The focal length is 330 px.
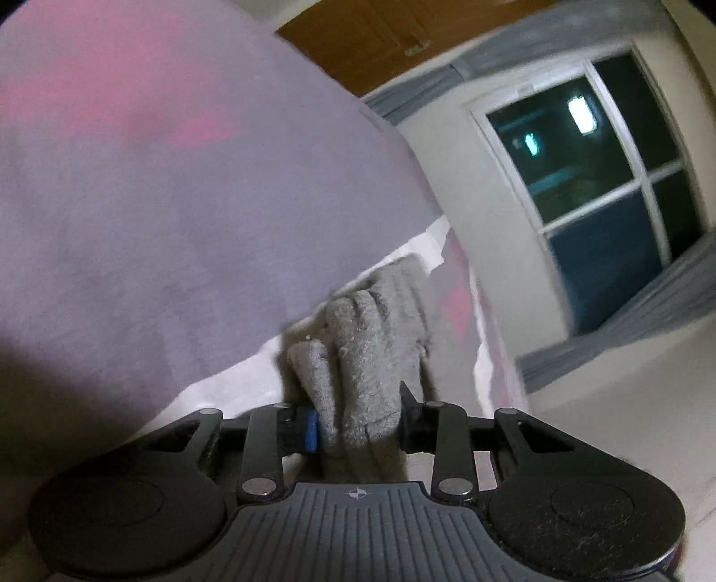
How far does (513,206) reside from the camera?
1.705 meters

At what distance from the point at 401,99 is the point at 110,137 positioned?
1.788 metres

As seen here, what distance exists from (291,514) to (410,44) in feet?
6.982

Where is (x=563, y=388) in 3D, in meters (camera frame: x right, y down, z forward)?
(1.388, 0.515, 1.925)

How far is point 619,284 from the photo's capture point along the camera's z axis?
169.3cm

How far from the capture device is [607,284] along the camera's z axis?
5.648 ft

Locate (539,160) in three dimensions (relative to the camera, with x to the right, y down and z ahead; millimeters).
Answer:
(1071, -903, 1619)

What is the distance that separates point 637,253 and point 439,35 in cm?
183.7

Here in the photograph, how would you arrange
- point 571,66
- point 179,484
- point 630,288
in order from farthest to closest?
point 630,288 > point 571,66 > point 179,484

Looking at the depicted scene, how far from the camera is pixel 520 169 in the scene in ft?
5.457

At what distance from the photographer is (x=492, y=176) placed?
65.87 inches

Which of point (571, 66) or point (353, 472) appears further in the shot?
point (571, 66)

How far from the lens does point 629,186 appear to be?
1.486 metres

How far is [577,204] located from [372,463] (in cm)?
214.6

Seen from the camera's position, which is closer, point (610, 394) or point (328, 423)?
point (328, 423)

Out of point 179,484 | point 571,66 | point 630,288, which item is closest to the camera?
point 179,484

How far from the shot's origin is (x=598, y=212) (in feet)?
5.302

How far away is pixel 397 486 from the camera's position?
0.209ft

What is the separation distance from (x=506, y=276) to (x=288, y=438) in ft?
6.464

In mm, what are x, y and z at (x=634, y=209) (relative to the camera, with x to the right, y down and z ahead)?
(1771, -663, 1525)

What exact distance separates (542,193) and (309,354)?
2042 millimetres

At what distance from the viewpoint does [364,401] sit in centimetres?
12.1

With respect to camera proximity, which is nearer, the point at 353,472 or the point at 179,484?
the point at 179,484
